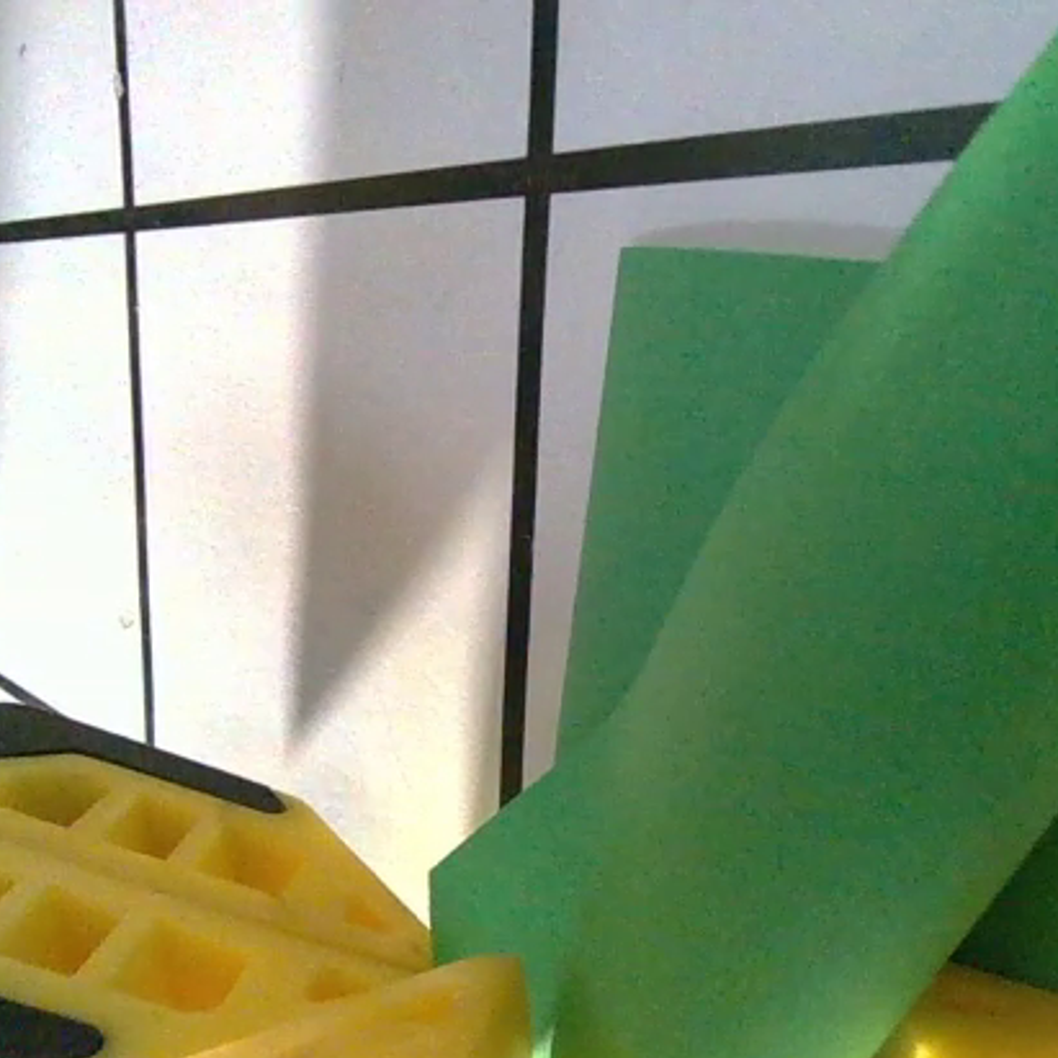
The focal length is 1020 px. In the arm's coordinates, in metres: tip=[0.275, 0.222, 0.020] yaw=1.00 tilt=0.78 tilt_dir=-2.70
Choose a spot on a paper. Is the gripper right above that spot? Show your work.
Paper: at (1002, 567)
Going straight down, the gripper lands at: (685, 1004)
Error right in the picture: about 0.034 m
Error up in the picture: about 0.041 m
Picture right, in the arm's axes = (cos(yaw), sin(yaw)) = (cos(1.00), sin(1.00)) = (0.540, 0.841)
Picture up, in the arm's axes = (-sin(yaw), cos(yaw)) = (-0.841, 0.540)
Move = error right * picture right + error up * picture up = 0.034 * (0.540, 0.841) + 0.041 * (-0.841, 0.540) = (-0.016, 0.051) m
Goal = tip + move = (0.275, 0.222) + (-0.016, 0.051) = (0.259, 0.273) m
Length of the move = sqrt((-0.016)^2 + 0.051^2) = 0.053 m
Lined up (within 0.02 m)? 0.053 >= 0.02, so no
